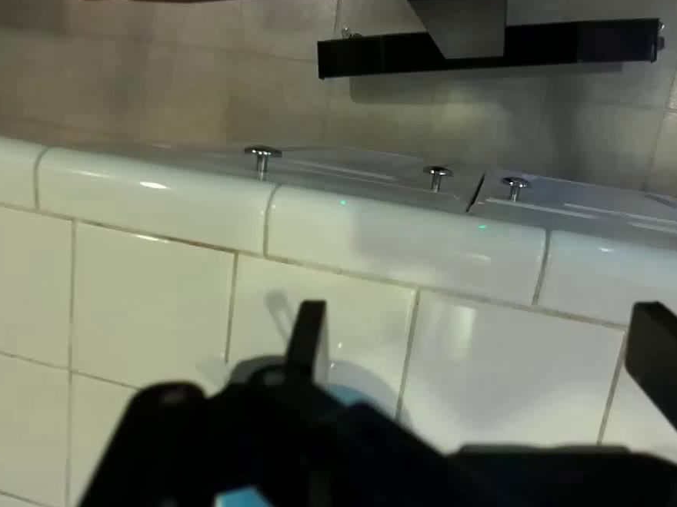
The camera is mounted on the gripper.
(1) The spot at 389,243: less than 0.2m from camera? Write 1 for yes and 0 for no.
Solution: 0
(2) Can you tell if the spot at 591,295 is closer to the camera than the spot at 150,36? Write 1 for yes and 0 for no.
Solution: 1
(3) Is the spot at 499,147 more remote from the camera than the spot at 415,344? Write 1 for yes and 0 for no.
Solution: 1
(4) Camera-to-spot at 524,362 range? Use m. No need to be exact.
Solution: 0.31m.
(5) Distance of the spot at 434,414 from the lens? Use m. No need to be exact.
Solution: 0.33m.
